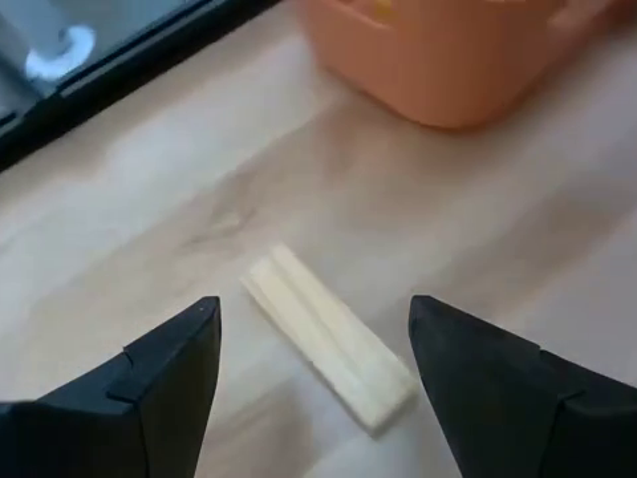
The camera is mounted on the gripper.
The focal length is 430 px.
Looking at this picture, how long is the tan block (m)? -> 0.080
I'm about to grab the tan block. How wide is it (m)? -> 0.025
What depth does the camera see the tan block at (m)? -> 0.162
